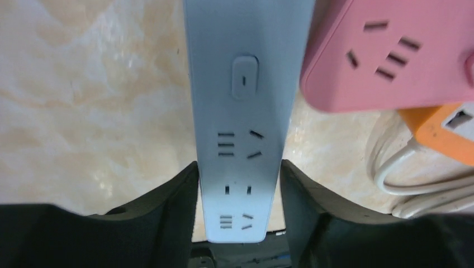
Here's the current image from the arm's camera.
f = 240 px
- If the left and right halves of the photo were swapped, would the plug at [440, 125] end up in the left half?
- yes
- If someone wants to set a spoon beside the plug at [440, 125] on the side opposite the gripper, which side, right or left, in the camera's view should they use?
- right
